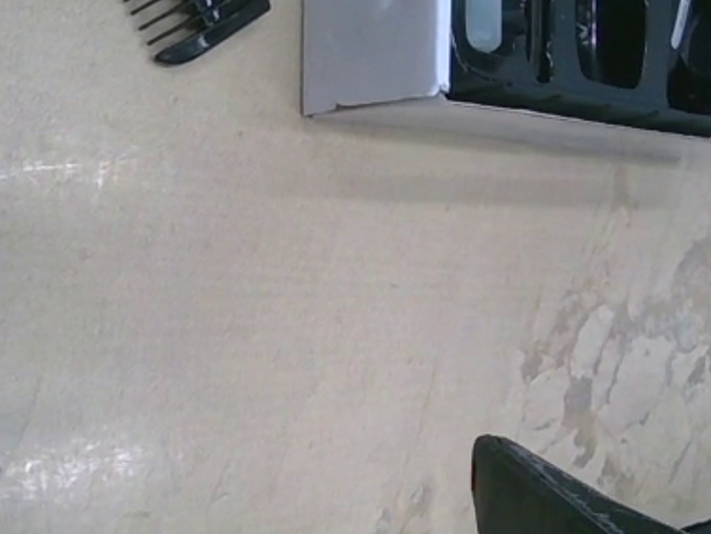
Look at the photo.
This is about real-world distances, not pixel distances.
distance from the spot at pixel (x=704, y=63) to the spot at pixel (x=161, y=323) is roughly 27.8 cm
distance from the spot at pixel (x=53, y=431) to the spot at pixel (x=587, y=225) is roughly 27.8 cm
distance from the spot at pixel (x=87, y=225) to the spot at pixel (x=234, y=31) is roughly 7.5 cm
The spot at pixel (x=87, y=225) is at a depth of 22.7 cm.
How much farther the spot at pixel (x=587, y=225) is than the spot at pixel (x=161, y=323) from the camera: 16.1 cm.
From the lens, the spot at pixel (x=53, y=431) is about 22.2 cm away.
